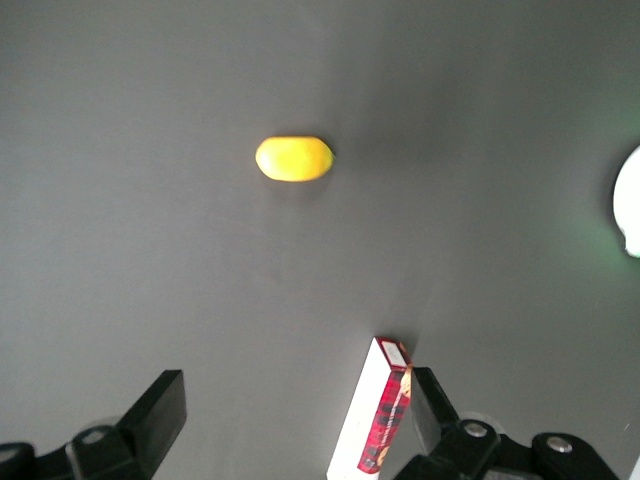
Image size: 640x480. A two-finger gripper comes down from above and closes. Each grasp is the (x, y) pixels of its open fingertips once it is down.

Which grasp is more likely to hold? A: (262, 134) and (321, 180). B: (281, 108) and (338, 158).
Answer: A

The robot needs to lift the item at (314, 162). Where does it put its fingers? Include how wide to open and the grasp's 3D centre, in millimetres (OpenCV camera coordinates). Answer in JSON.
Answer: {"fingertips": [[294, 128], [295, 187]], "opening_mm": 67, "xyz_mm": [-32, -101, 452]}

